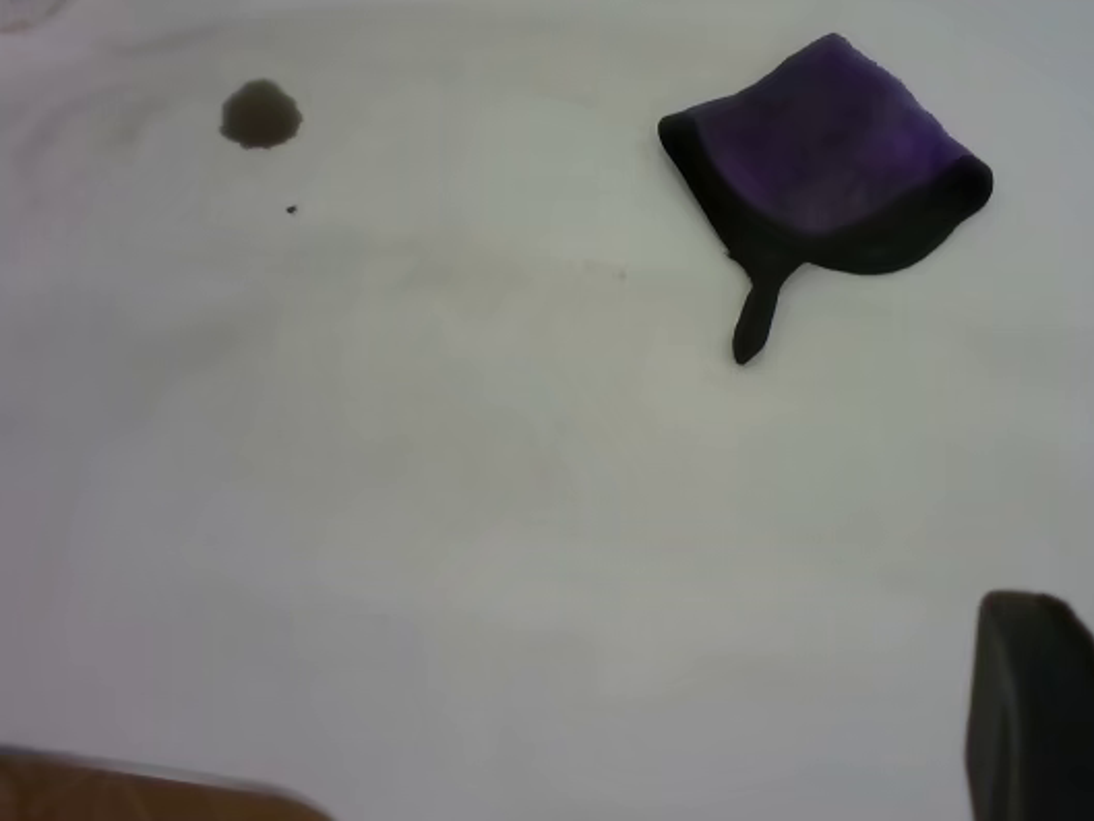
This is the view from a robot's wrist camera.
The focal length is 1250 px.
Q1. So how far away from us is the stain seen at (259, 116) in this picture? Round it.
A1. 59 cm

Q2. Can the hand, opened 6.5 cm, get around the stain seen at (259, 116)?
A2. yes

